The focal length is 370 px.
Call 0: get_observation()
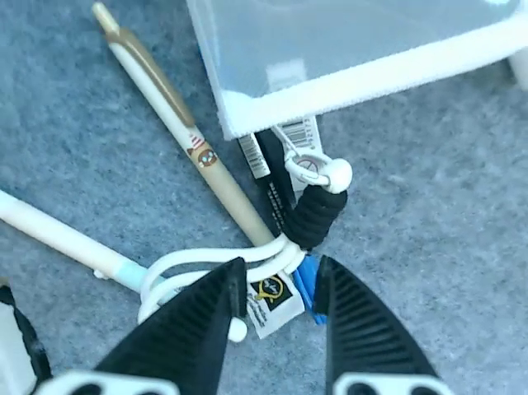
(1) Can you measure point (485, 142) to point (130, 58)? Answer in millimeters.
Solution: 157
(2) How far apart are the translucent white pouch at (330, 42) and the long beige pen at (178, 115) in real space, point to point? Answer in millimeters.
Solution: 71
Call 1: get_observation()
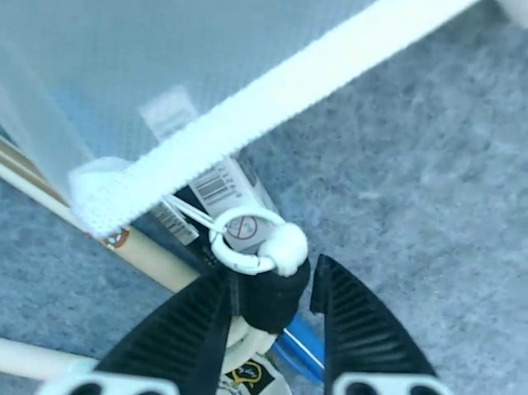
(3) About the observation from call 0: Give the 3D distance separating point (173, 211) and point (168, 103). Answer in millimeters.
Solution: 53
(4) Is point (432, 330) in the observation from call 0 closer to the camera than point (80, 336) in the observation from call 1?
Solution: no
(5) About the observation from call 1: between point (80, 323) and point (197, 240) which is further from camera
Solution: point (80, 323)
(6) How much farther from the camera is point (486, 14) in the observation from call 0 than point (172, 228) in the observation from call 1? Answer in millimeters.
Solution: 26
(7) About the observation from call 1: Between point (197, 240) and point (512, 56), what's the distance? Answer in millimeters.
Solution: 112
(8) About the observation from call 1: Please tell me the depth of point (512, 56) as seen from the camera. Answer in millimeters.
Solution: 108
